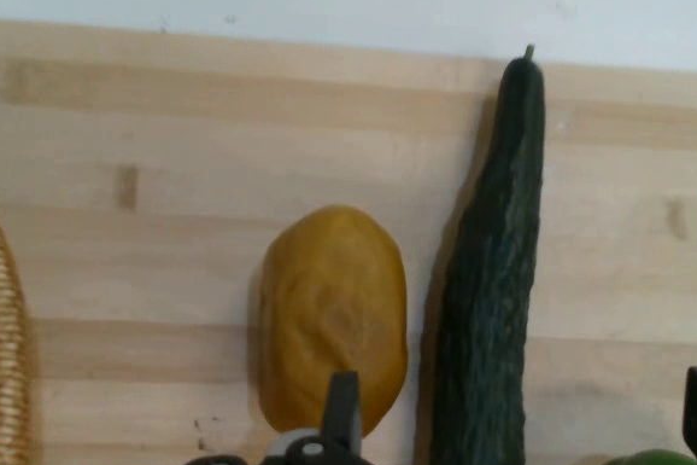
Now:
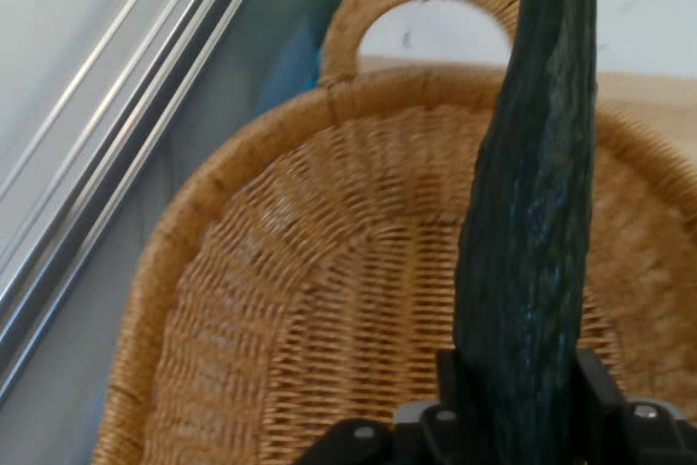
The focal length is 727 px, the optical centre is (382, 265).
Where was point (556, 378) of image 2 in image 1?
moved
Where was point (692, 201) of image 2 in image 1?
out of view
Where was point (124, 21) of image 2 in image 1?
out of view
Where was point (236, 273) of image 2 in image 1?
out of view
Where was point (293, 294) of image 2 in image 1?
out of view
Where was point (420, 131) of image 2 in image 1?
out of view
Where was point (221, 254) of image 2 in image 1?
out of view
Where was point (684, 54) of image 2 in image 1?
out of view
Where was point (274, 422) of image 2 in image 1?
out of view
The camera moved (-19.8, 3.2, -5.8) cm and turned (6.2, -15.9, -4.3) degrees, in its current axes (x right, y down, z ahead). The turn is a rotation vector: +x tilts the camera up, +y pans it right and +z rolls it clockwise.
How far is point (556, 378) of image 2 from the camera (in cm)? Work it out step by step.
In image 1: it moved, so can't triangulate
Estimated depth ~ 15.7 cm
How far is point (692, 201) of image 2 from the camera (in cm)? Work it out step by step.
In image 1: out of view, so can't triangulate
Estimated depth ~ 31.8 cm
